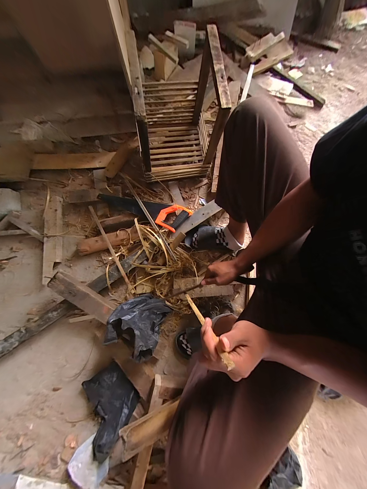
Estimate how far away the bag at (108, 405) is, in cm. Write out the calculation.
Endpoints: (114, 362), (99, 463)
Real span: about 38.3 cm
Span in pixels = sqrt((114 - 99)^2 + (463 - 362)^2) = 102 px
Focal length: about 160 px
Distance from the camera = focal length * real span / span in pixels = 160 * 38.3 / 102 = 60.1 cm
